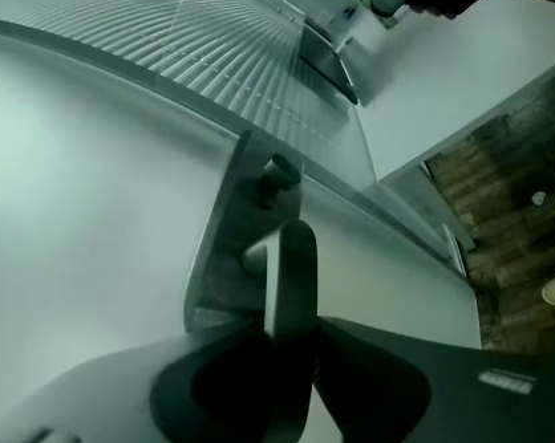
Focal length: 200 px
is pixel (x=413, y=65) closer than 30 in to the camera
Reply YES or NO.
YES

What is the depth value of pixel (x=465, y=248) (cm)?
66.6 cm

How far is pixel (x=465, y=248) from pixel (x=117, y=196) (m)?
1.096 m

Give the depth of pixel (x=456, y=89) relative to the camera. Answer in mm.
268 mm

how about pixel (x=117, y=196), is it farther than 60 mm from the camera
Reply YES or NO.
YES

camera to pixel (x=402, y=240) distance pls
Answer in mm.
380 mm

